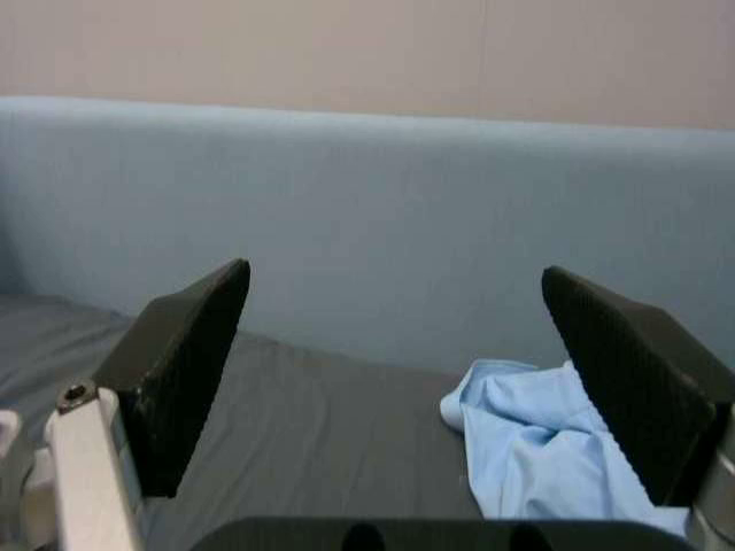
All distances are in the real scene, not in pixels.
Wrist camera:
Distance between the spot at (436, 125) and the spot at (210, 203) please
about 483 millimeters
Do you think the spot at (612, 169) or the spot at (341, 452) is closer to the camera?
the spot at (341, 452)
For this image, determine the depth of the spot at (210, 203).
about 790 millimeters
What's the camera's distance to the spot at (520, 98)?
about 746 millimeters
